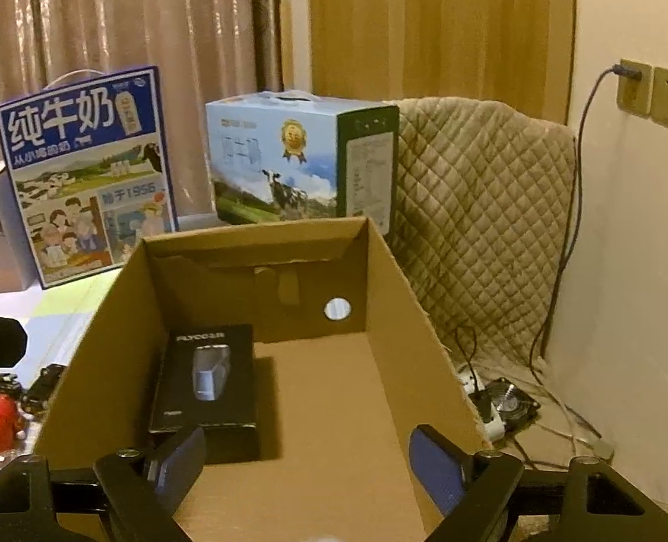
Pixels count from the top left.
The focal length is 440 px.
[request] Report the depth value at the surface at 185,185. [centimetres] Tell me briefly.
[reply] Along the camera's viewing axis, the surface at 185,185 is 148.8 cm out.
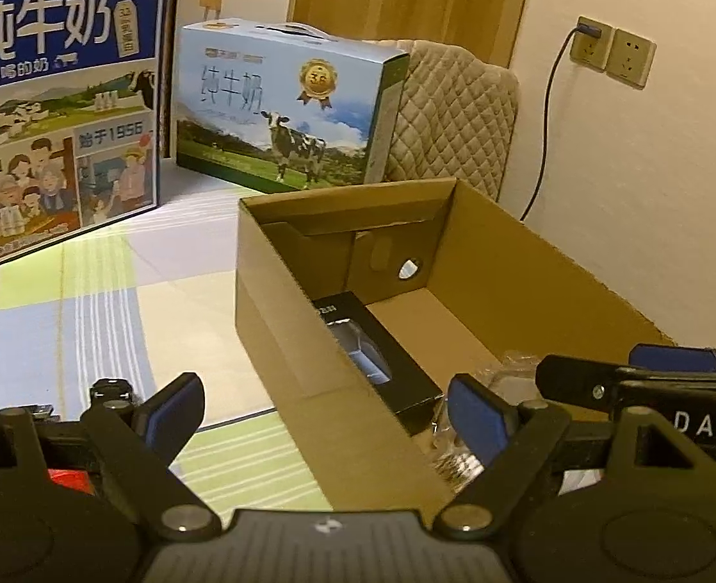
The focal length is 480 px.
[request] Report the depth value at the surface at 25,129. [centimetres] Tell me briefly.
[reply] Along the camera's viewing axis, the surface at 25,129 is 34.5 cm out.
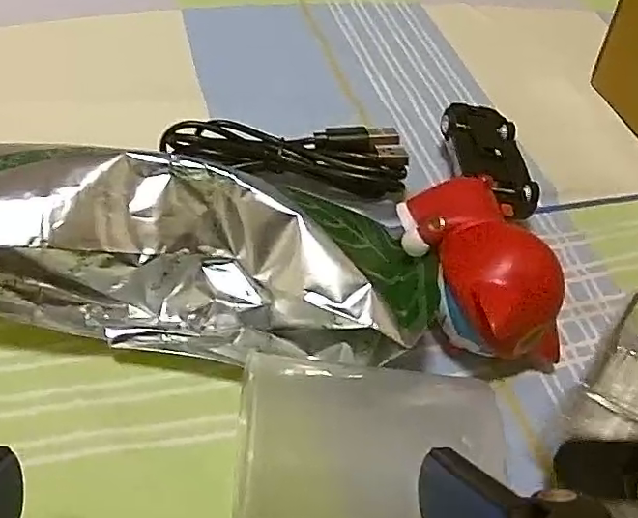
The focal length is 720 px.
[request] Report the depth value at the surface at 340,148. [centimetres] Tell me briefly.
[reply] Along the camera's viewing axis, the surface at 340,148 is 27.8 cm out.
